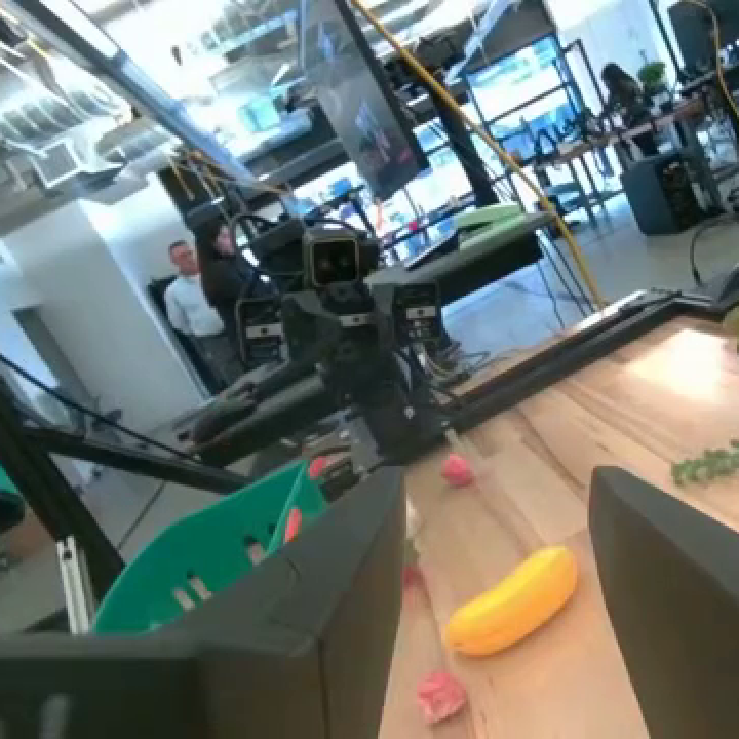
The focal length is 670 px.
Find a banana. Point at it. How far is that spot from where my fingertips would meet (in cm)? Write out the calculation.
Where the fingertips would meet: at (508, 486), depth ≈ 10.9 cm
Banana: at (516, 606), depth ≈ 38.9 cm
Ahead = object depth - fingertip depth = 38.9 - 10.9 = 28.0 cm
Right of the fingertips ≈ 3.2 cm
Down from the fingertips ≈ 11.8 cm
Distance = √(ahead² + right² + down²) = √(28.0² + 3.2² + 11.8²) = 30.6 cm
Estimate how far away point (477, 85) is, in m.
4.576
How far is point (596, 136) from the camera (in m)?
4.367
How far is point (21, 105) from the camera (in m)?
3.786
